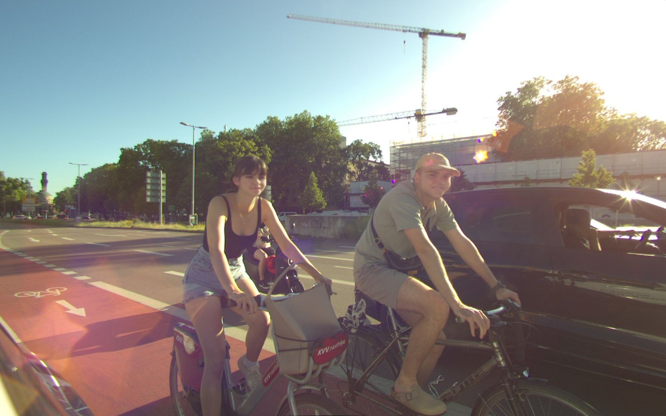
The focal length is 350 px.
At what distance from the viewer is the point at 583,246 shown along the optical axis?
99.4 inches

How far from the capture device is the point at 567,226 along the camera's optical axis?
2710 millimetres

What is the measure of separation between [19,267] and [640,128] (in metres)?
76.0

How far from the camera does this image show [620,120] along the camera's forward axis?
55.0 m

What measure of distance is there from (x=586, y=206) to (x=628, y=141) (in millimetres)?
67841

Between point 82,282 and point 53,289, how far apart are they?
0.70 m

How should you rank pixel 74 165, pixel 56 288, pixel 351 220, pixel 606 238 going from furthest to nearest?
pixel 74 165 → pixel 56 288 → pixel 606 238 → pixel 351 220

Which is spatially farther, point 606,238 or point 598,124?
point 598,124

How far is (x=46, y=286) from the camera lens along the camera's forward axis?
7196 mm

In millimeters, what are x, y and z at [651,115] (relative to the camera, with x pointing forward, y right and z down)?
(54348, 50854, -13929)

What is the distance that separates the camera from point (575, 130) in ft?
152

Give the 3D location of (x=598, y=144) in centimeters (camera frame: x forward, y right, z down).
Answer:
(4547, 3558, -804)

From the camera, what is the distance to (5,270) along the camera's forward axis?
31.0ft

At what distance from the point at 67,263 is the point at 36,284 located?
353 cm

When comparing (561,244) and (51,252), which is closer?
(561,244)

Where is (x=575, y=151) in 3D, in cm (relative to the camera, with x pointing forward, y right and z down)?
(4953, 3548, -771)

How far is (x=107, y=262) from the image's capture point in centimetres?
1049

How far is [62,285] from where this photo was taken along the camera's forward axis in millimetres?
7289

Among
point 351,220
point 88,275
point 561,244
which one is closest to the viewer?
point 351,220

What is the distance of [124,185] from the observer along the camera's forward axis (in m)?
79.6

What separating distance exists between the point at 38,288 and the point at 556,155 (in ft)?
183

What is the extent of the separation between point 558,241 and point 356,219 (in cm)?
187

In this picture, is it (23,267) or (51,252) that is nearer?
(23,267)
